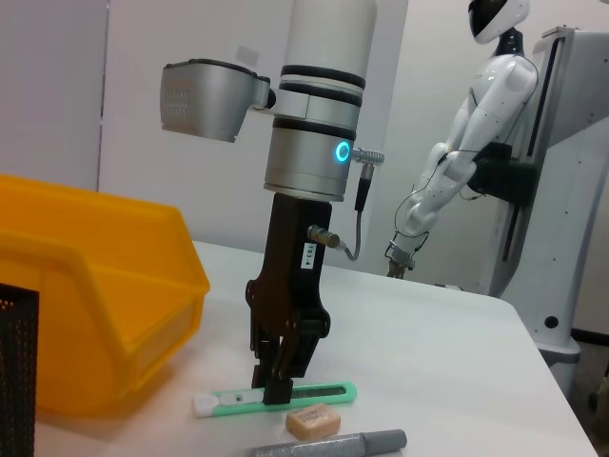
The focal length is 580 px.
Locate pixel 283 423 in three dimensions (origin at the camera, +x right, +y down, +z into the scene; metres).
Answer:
(-0.011, 0.133, 0.404)

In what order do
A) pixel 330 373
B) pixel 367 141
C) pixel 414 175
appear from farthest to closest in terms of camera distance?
pixel 414 175, pixel 367 141, pixel 330 373

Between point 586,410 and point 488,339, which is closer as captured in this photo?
point 488,339

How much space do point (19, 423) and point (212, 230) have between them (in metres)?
0.57

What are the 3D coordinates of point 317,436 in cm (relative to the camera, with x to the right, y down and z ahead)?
(1.3, 13.7, 38.8)

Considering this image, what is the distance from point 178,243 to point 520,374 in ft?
1.10

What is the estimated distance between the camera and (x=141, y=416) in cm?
38.9

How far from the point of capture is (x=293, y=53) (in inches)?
13.65

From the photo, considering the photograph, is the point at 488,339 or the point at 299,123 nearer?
the point at 299,123

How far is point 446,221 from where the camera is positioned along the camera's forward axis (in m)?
2.56

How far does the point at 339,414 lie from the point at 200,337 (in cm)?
15.4

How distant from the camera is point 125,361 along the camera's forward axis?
1.154ft

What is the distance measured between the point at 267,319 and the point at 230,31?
52.6 centimetres

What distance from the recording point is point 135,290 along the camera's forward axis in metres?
0.47

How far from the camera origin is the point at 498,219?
2.07 metres

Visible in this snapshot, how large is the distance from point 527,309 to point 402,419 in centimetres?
172.7

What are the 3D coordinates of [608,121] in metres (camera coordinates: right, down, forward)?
(0.969, -0.343, 1.830)

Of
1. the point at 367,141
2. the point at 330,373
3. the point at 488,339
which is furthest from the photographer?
the point at 367,141

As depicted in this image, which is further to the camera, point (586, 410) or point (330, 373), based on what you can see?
point (586, 410)

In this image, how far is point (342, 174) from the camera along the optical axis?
0.36 metres

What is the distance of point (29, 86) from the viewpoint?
0.68m

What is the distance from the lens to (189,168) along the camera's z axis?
84.8cm

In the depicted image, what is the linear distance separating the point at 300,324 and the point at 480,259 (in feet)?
7.67
